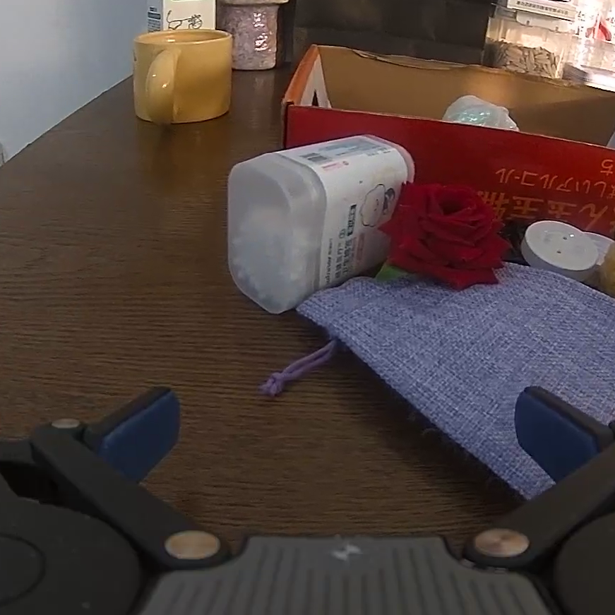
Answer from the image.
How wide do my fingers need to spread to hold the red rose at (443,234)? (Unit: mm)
~53 mm

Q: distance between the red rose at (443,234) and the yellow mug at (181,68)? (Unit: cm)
~31.1 cm

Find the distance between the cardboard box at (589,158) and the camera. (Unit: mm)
~272 mm

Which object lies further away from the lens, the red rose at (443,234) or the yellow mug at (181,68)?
the yellow mug

